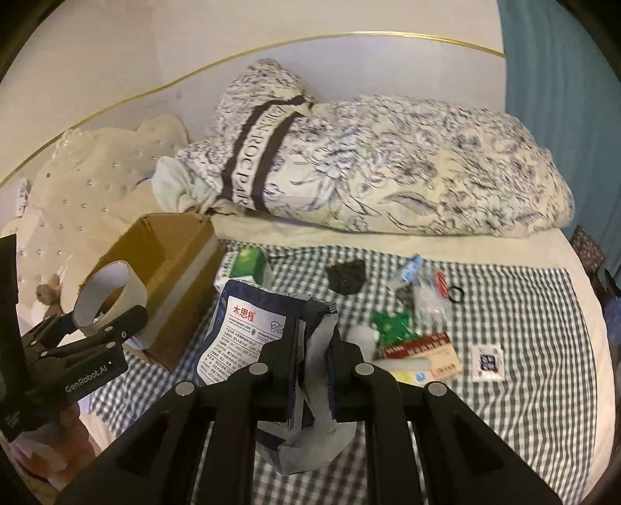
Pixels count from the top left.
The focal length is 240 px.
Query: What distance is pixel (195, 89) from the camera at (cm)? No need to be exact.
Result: 113
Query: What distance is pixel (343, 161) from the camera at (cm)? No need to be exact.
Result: 50
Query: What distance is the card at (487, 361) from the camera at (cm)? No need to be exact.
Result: 28
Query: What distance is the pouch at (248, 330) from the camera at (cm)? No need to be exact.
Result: 15
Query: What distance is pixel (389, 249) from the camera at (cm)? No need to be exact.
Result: 51
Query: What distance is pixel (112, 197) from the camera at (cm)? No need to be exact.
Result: 95
